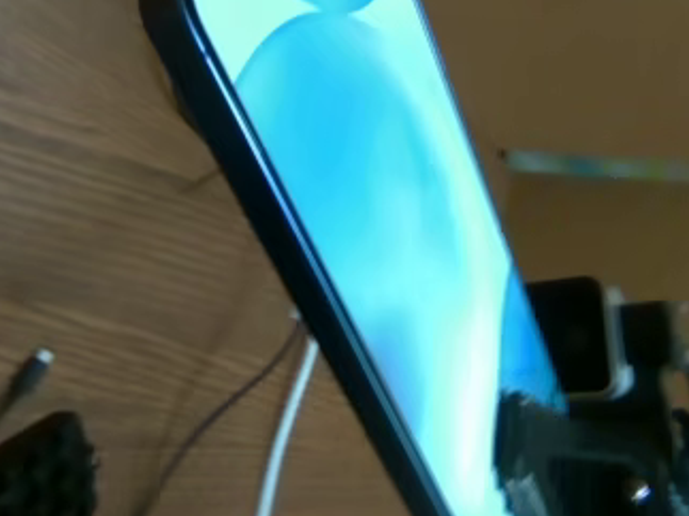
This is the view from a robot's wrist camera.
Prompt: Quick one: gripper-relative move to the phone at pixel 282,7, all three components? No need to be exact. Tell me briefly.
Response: Travel 0.01 m to the left, 0.05 m up and 0.04 m forward.

